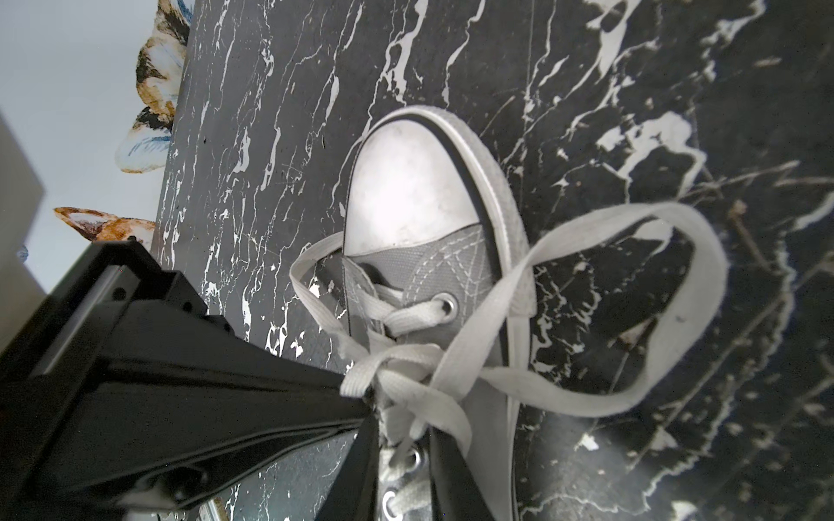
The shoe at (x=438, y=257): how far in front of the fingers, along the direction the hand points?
3cm

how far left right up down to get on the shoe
1cm right, 4cm up

